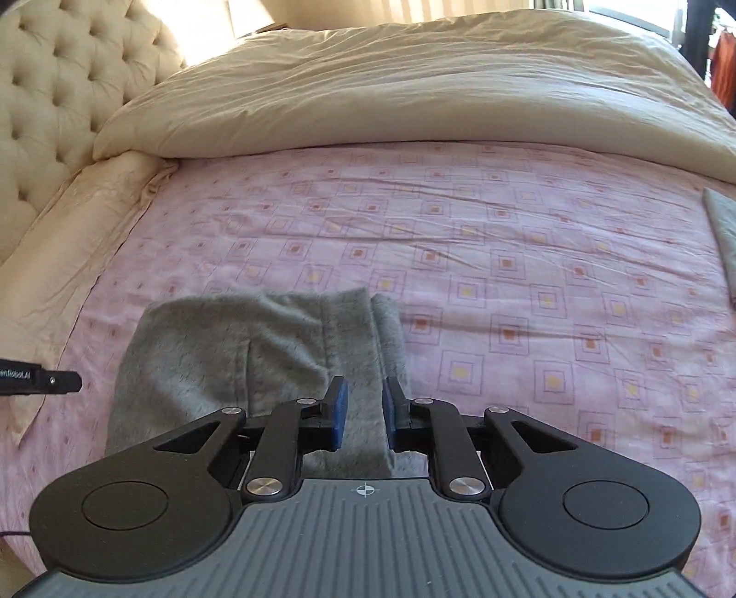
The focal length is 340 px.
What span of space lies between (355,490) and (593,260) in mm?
369

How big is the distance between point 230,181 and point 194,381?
42.4 centimetres

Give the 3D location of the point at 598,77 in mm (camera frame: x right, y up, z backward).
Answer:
(534, 526, -510)

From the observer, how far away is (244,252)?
0.42m

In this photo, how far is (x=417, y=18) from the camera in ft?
4.71

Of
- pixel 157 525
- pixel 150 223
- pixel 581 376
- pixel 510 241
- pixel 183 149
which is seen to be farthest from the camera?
pixel 183 149

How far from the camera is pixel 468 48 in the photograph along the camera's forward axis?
66.4cm

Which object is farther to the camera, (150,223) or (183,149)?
(183,149)

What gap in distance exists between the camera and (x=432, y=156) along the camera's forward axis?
1.582ft

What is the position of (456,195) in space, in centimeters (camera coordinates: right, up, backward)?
(11.8, 14.4, -41.5)

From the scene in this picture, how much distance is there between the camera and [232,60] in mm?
768

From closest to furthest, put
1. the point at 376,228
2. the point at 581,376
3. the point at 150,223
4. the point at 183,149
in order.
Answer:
the point at 581,376 < the point at 376,228 < the point at 150,223 < the point at 183,149

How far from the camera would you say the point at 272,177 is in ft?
1.74

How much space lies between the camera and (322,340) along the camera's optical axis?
0.871 ft

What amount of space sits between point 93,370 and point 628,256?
0.69 meters

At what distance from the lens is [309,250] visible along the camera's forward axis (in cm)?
40.0

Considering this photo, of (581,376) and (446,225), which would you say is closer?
(581,376)

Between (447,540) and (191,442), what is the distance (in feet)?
0.21

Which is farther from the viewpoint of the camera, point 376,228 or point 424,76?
point 424,76

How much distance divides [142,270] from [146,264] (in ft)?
0.04

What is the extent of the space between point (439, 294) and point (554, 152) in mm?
348

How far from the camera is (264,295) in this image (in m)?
0.30

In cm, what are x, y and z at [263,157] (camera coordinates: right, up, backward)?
(-19.0, 28.5, -58.6)
